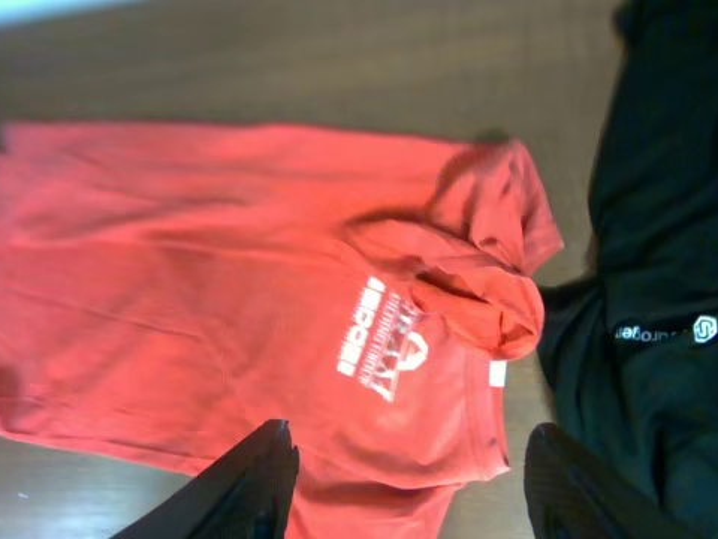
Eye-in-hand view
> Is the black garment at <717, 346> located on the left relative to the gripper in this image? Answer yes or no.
no
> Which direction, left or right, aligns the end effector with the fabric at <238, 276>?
I'd say left.
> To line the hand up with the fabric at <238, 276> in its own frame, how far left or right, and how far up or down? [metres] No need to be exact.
The in-plane displacement from the gripper axis to the fabric at <238, 276> amounts to 0.18 m to the left and 0.15 m down.
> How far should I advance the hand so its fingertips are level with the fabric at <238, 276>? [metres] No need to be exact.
0.38 m along the approach axis.
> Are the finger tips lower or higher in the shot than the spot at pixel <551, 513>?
In the shot, the finger tips appear higher than the spot at pixel <551, 513>.
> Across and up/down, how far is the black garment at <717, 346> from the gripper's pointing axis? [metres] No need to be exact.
You'd move 0.25 m to the right and 0.15 m down.
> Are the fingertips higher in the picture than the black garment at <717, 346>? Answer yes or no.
No.
